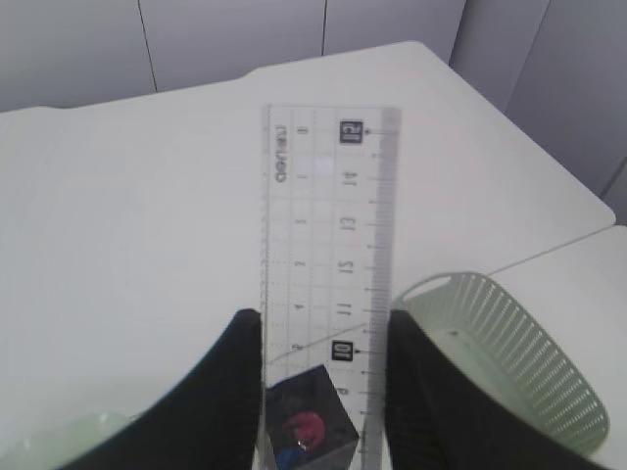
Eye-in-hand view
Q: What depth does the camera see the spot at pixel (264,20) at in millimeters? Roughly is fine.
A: 1026 mm
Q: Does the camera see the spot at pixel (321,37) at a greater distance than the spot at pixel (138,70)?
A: yep
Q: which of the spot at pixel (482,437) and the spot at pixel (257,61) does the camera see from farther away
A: the spot at pixel (257,61)
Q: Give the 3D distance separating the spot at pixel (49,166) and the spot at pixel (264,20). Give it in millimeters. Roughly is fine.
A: 531 mm
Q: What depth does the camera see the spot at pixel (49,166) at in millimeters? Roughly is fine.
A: 758 mm
